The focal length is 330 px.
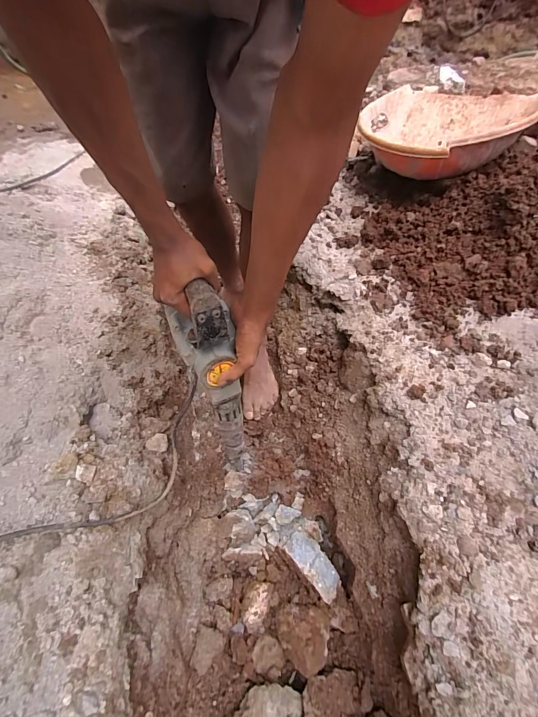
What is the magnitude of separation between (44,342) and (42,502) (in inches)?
12.91

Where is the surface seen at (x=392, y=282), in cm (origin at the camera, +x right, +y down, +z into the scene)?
(29.5, -18.2, 79.9)

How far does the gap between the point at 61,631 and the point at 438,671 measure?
53.6 centimetres

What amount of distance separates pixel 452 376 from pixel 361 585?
0.443 m

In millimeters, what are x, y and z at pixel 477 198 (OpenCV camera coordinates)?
(471, -361, 754)

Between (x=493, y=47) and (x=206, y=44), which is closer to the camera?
(x=206, y=44)

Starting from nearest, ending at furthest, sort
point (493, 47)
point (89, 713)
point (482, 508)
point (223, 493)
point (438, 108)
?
1. point (89, 713)
2. point (482, 508)
3. point (223, 493)
4. point (438, 108)
5. point (493, 47)

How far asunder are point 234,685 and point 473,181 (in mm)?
1163

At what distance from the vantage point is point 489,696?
1.484 feet

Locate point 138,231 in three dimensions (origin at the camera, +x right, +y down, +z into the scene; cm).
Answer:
(-36.2, -35.1, 92.5)

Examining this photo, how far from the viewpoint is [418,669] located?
0.494 m

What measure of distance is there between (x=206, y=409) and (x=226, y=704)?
0.554 m

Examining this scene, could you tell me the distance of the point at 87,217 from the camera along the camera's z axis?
0.928 metres

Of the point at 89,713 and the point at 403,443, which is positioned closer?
the point at 89,713

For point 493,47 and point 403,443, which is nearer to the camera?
point 403,443

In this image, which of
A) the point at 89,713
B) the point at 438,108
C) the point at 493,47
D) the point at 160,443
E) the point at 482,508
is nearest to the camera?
the point at 89,713

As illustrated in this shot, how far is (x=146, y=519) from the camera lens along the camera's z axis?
0.578 metres

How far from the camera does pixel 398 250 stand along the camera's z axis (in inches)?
32.57

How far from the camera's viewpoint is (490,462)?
0.586m

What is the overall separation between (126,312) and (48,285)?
0.608ft

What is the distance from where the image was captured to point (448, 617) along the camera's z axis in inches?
19.73

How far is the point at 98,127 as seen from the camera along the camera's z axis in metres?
0.348

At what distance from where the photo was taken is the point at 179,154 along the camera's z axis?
1.704 ft
